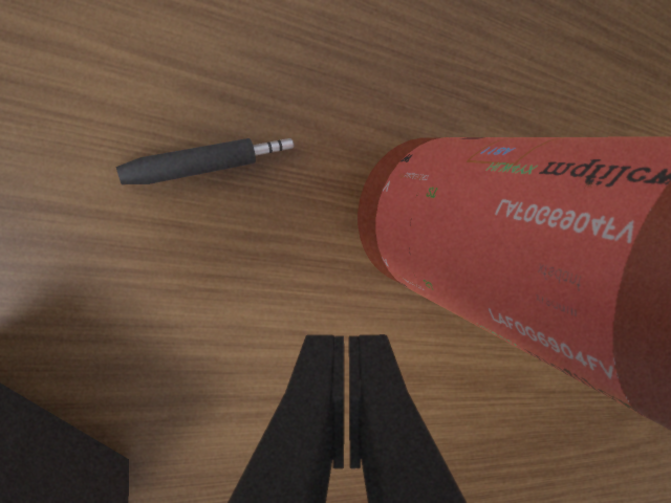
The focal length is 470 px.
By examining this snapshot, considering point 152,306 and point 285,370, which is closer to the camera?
point 152,306

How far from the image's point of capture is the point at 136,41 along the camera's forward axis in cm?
13.6

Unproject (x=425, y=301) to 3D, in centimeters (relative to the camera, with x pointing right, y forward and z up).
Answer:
(3.8, 19.6, -2.1)

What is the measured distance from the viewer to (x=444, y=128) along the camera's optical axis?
18.1 centimetres

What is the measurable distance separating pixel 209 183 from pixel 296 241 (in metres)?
0.036

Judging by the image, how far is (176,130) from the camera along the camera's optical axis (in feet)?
0.475

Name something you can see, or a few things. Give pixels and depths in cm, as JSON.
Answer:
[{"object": "bottle", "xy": [615, 268], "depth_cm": 8.0}, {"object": "plug", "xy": [196, 160], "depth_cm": 14.1}]

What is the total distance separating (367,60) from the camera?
6.43 inches

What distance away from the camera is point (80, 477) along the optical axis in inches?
5.26

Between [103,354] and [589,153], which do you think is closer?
[589,153]

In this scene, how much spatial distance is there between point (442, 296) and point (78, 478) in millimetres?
115

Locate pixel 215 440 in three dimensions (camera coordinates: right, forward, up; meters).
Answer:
(-0.044, 0.172, -0.069)

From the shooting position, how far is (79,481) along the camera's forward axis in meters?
0.132

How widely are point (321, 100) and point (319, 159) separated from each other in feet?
0.066

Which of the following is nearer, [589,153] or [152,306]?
[589,153]

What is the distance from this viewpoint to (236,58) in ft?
0.482

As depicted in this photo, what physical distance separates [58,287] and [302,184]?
0.268 feet

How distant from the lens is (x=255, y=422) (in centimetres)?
17.7
